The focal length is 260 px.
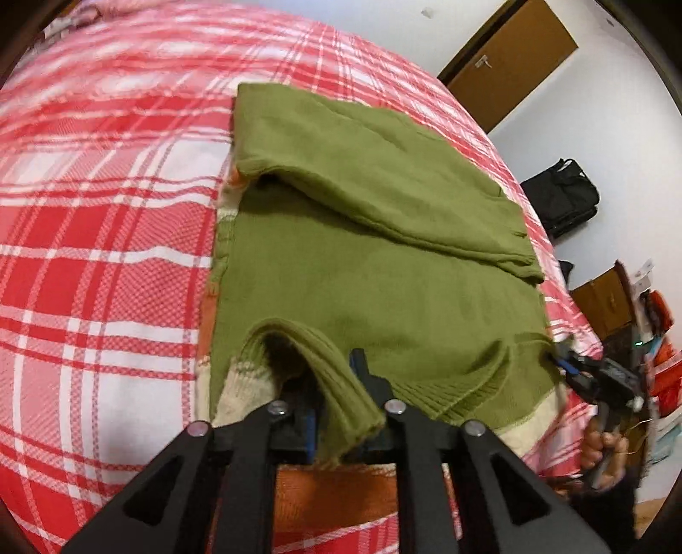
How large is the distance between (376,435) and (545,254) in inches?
21.74

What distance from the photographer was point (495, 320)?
21.5cm

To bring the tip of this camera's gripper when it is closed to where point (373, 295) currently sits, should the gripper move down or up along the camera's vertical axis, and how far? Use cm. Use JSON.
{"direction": "up", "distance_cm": 3.1}

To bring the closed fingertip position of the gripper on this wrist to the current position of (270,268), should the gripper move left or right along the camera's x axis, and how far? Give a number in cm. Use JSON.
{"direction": "left", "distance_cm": 3.3}

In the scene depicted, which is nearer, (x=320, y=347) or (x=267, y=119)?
(x=320, y=347)

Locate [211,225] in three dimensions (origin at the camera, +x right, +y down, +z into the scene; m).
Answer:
(-0.070, -0.037, 0.134)

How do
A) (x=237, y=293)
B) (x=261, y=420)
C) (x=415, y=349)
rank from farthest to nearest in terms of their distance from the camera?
(x=415, y=349)
(x=237, y=293)
(x=261, y=420)

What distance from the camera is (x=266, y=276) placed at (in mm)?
131

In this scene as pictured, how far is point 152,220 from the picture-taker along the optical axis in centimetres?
12.1

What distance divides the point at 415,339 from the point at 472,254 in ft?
0.419

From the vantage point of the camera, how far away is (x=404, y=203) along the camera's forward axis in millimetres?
202

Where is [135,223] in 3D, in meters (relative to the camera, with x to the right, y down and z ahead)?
(-0.115, -0.039, 0.116)

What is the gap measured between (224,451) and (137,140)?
0.226 metres

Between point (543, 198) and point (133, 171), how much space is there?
2.292 metres

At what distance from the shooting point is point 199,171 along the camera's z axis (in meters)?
0.147

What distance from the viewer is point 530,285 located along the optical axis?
0.289 meters

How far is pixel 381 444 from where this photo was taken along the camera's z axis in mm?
69

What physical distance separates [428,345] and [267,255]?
0.387ft

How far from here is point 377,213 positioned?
0.177m

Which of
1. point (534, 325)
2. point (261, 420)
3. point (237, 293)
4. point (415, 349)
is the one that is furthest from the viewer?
point (534, 325)

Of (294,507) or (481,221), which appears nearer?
(294,507)

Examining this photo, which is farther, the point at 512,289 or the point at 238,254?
the point at 512,289

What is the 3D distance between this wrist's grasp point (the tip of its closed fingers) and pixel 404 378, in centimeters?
5.0

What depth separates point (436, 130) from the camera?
1.290 feet

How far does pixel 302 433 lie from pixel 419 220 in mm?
185

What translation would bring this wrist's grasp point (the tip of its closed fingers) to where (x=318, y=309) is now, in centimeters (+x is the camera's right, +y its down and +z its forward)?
(-0.8, -2.5, 0.8)

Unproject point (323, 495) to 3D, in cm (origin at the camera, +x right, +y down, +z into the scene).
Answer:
(-0.5, 10.2, 10.0)
